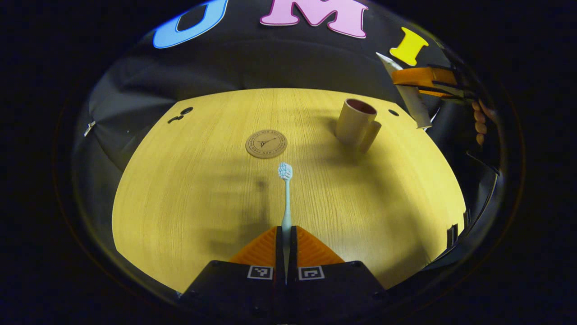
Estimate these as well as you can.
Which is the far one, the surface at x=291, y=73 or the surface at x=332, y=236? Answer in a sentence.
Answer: In this photo, of the surface at x=291, y=73 and the surface at x=332, y=236, the more distant one is the surface at x=291, y=73.
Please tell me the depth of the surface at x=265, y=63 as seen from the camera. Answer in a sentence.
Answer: The z-distance from the camera to the surface at x=265, y=63 is 38.3 cm.
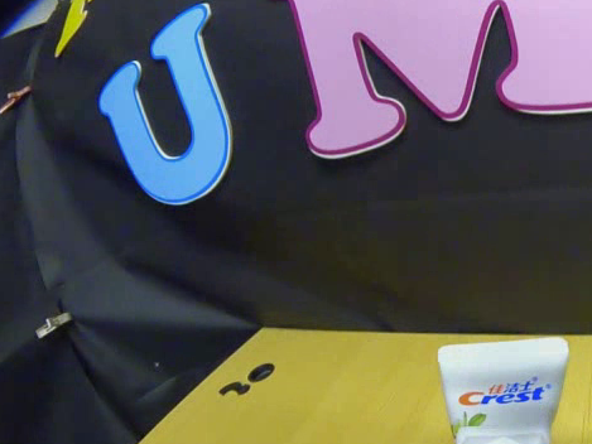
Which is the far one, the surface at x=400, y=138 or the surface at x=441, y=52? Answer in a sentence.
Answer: In this photo, of the surface at x=400, y=138 and the surface at x=441, y=52, the more distant one is the surface at x=400, y=138.
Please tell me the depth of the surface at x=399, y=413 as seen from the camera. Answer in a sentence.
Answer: The z-distance from the camera to the surface at x=399, y=413 is 43.4 cm.
